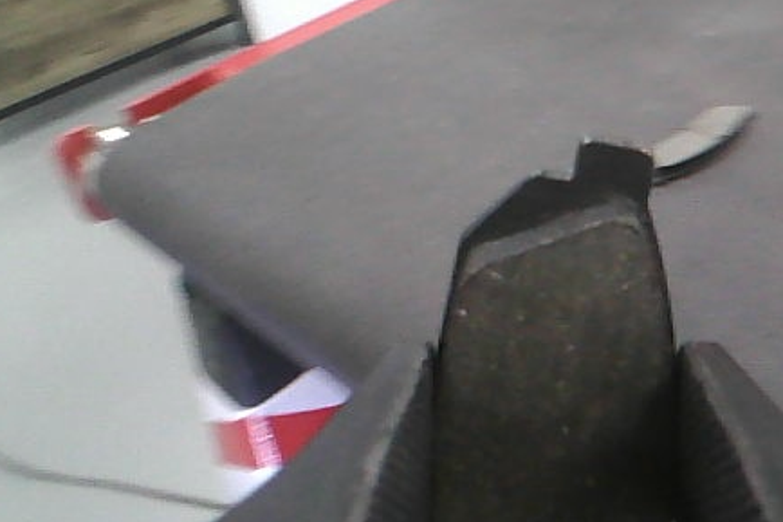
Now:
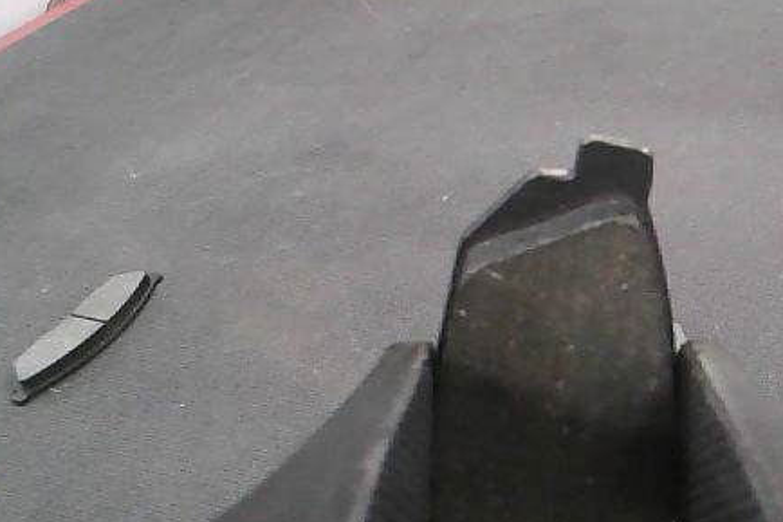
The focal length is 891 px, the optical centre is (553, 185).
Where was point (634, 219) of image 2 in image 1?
moved
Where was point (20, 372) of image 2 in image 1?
[658, 161]
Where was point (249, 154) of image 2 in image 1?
out of view
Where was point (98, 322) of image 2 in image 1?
[715, 138]
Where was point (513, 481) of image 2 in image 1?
moved
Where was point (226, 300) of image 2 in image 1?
out of view
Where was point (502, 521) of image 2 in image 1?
moved
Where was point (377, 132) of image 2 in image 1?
out of view
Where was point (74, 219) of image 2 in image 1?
[662, 59]
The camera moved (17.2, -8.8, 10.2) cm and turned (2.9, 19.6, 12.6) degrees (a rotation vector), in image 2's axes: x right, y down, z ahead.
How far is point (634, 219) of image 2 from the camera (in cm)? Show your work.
In image 1: it moved, so can't triangulate
Depth by eye ≈ 11.8 cm
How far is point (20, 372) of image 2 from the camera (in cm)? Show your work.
In image 1: (658, 161)
Lens distortion: small
Without the rotation = (658, 161) rotated by (-2.9, -19.6, -12.6) degrees = (349, 218)
Shift in x = 349 - 20 = 329 px
Pixels from centre = 349 - 553 = -204 px
Depth = (focal length * move right - pixels from centre * move ahead) / shift = (891 * 17.2 - (-204) * 10.2) / 329 = (15325.2 - (-2080.8)) / 329 = 17406 / 329 = 52.9 cm
